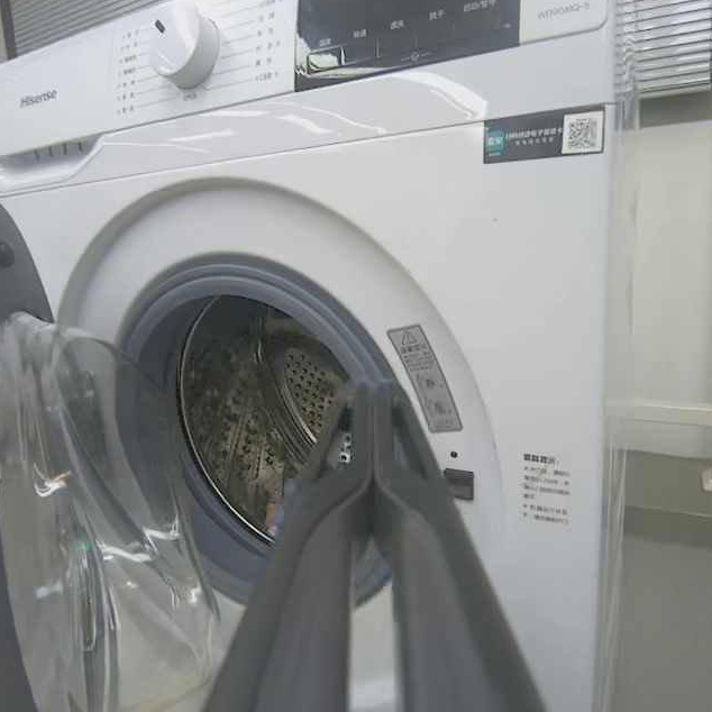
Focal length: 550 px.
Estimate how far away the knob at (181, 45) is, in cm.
41.6
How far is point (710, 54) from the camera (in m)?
1.034
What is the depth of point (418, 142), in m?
0.347
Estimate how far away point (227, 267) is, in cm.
44.8
